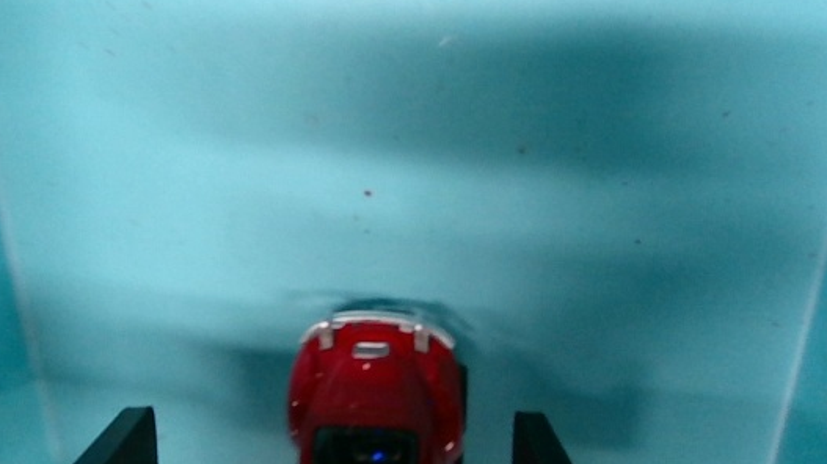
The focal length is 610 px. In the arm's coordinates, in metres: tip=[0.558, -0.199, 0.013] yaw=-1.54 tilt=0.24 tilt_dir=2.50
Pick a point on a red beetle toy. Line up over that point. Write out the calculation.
Red beetle toy: at (374, 455)
Where the gripper would land: (340, 426)
Offset right in the picture ≈ 0.013 m
Offset up in the picture ≈ 0.012 m, after correcting for the viewing angle (in raw pixels, the point is below the landing spot)
Picture right, in the arm's axes = (cos(yaw), sin(yaw)) = (cos(-1.54), sin(-1.54)) = (0.031, -1.000)
Picture up, in the arm's axes = (-sin(yaw), cos(yaw)) = (1.000, 0.031)
Move = offset right * picture right + offset up * picture up = 0.013 * (0.031, -1.000) + 0.012 * (1.000, 0.031) = (0.012, -0.013) m
Target = tip + move = (0.558, -0.199) + (0.012, -0.013) = (0.570, -0.212) m
Distance to move = sqrt(0.012^2 + (-0.013)^2) = 0.018 m
Lined up before the move (within 0.02 m)? 0.018 < 0.02, so yes
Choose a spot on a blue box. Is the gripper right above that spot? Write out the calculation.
Blue box: at (424, 141)
Where the gripper would land: (340, 426)
Offset right in the picture ≈ 0.021 m
Offset up in the picture ≈ 0.077 m
Picture right, in the arm's axes = (cos(yaw), sin(yaw)) = (cos(-1.54), sin(-1.54)) = (0.031, -1.000)
Picture up, in the arm's axes = (-sin(yaw), cos(yaw)) = (1.000, 0.031)
Move = offset right * picture right + offset up * picture up = 0.021 * (0.031, -1.000) + 0.077 * (1.000, 0.031) = (0.078, -0.019) m
Target = tip + move = (0.558, -0.199) + (0.078, -0.019) = (0.636, -0.218) m
Distance to move = sqrt(0.078^2 + (-0.019)^2) = 0.080 m
Lined up (within 0.02 m)? 0.080 >= 0.02, so no
